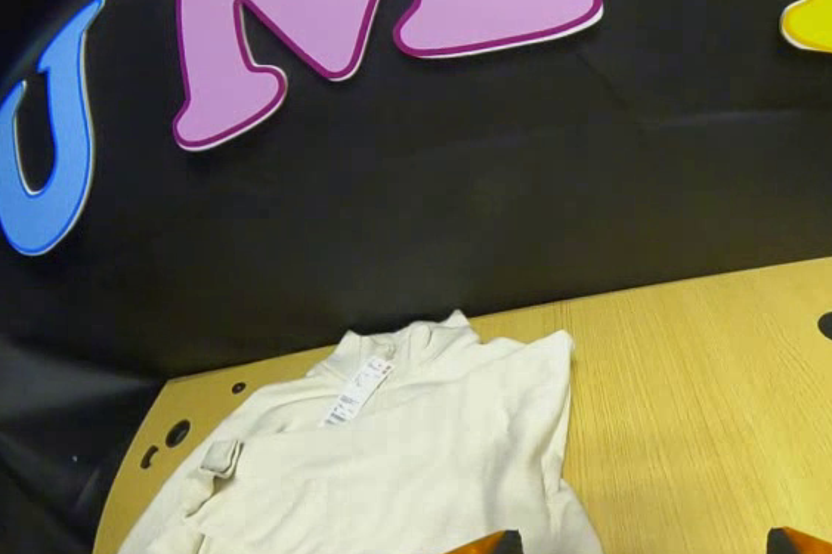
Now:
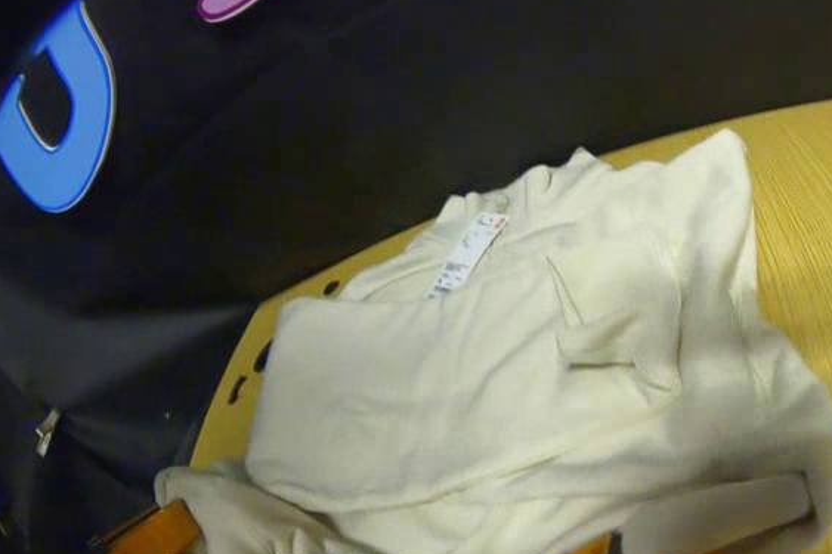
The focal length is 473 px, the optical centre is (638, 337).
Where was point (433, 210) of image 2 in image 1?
[331, 340]
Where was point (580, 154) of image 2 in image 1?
[455, 316]
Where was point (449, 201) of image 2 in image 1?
[346, 336]
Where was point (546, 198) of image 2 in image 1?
[424, 355]
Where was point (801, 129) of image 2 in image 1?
[630, 312]
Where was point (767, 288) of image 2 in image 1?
[570, 454]
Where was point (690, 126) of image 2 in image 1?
[545, 301]
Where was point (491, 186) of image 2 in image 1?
[381, 329]
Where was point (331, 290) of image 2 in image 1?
[239, 390]
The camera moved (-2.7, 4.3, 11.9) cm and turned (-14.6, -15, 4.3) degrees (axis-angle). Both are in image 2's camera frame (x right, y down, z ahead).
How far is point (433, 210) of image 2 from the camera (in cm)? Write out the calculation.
Same point in image 1: (331, 340)
Lens distortion: too large to triangulate
Depth ≈ 45.3 cm
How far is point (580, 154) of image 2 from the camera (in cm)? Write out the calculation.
Same point in image 1: (455, 316)
Lens distortion: too large to triangulate
Depth ≈ 41.2 cm
